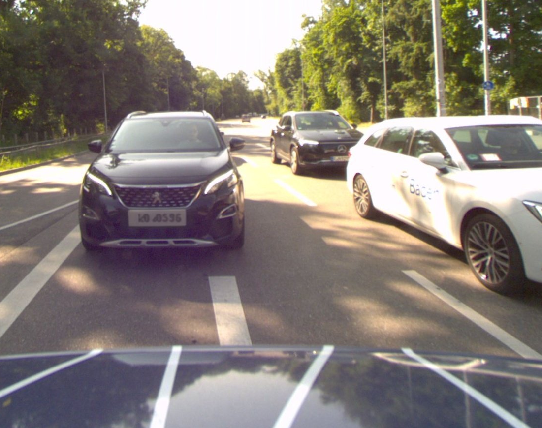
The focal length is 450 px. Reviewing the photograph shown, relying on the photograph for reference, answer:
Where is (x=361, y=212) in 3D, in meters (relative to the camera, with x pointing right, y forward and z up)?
(1.20, 6.95, 0.07)

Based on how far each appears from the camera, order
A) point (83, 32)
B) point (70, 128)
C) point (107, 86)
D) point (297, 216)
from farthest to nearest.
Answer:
point (107, 86), point (70, 128), point (83, 32), point (297, 216)

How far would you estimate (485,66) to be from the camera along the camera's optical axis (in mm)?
34345

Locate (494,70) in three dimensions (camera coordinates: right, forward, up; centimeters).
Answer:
(1508, 3366, 1017)

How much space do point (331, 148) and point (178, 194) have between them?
678 cm

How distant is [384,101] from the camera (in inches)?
1868

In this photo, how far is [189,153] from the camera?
6415 millimetres

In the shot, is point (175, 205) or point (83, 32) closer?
point (175, 205)

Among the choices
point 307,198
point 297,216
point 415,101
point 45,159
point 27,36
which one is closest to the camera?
point 297,216

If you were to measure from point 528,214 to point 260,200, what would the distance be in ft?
17.6

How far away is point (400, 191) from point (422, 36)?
1533 inches

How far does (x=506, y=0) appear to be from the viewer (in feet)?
103

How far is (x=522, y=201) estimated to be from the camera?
13.8ft

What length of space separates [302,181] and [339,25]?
41.5 meters

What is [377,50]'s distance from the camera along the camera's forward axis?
4407 cm

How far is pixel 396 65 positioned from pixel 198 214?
4561cm

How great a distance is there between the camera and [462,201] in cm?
450

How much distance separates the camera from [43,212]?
7.82m

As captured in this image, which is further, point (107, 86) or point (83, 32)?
point (107, 86)

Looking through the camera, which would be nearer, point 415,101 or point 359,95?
point 415,101

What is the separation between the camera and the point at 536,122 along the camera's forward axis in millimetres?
28884

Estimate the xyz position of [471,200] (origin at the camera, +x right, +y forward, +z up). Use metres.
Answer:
(1.68, 4.42, 0.16)

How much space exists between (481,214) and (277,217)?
3669 mm
